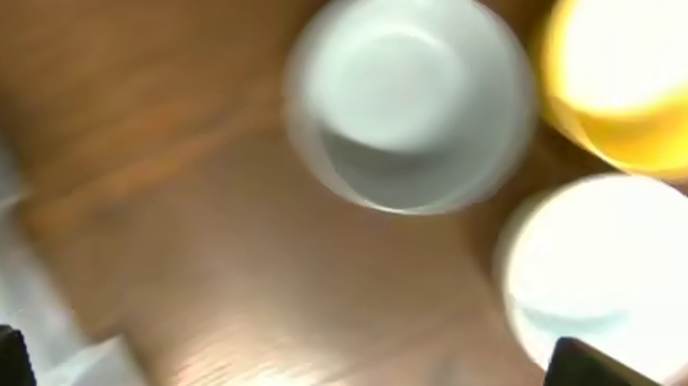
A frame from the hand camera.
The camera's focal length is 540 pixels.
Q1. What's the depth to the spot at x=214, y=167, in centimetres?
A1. That's 32.2 cm.

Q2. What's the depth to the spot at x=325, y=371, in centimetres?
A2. That's 34.3 cm.

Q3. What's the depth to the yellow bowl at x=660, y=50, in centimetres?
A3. That's 34.8 cm.

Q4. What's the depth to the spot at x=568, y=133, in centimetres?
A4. That's 33.1 cm.

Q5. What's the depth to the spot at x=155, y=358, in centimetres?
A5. That's 32.8 cm.

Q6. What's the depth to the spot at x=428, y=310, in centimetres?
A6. That's 34.8 cm.

